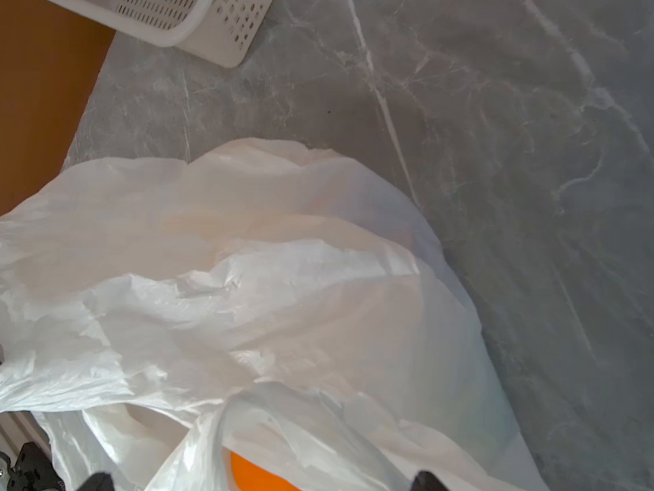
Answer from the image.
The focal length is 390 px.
[request] Depth of pixel (x=27, y=22) from the viewer? Reply in plain English.
[reply] Pixel (x=27, y=22) sits 46.5cm from the camera.
[request] Between pixel (x=522, y=368) and pixel (x=139, y=372), what's closest to the camera? Reply in plain English.
[reply] Weighing pixel (x=522, y=368) against pixel (x=139, y=372) for camera distance, the nearer is pixel (x=139, y=372).
[request] Give me the depth of pixel (x=203, y=448). Reply in plain English.
[reply] The scene depth at pixel (x=203, y=448) is 11.1cm.
[request] Range to pixel (x=223, y=9)? Reply in plain English.
[reply] Pixel (x=223, y=9) lies at roughly 34.5cm from the camera.
